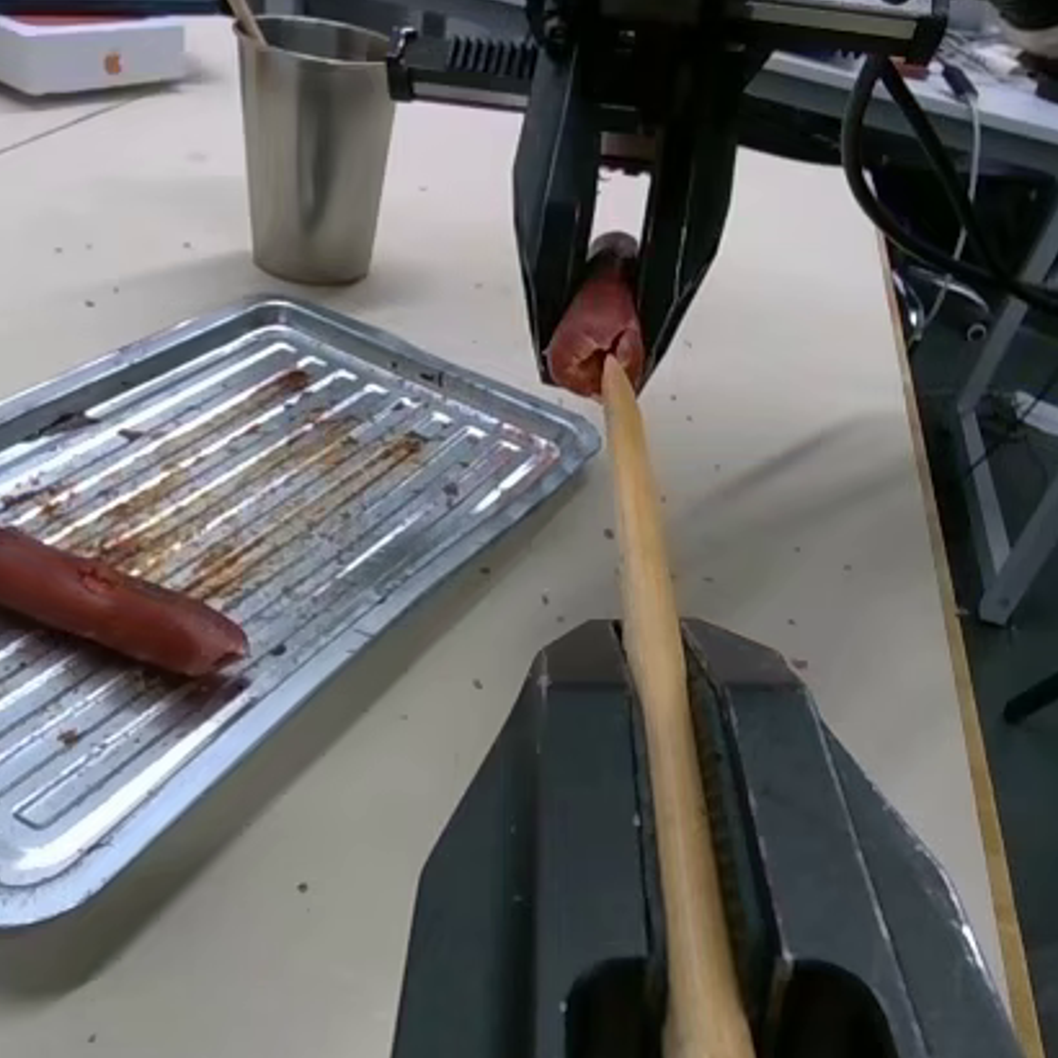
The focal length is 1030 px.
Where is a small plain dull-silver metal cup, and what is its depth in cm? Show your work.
Pixel: (321, 153)
Edge pixels: (247, 149), (388, 139)
Span in the image = √((388 - 247)² + (149 - 139)²) = 141 px
Physical span ≈ 5.4 cm
Distance = focal length · physical span / span in the image = 1030 · 5.4 / 141 = 39.4 cm
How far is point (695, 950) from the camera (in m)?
0.07
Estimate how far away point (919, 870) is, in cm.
6.6
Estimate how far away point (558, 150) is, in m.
0.19
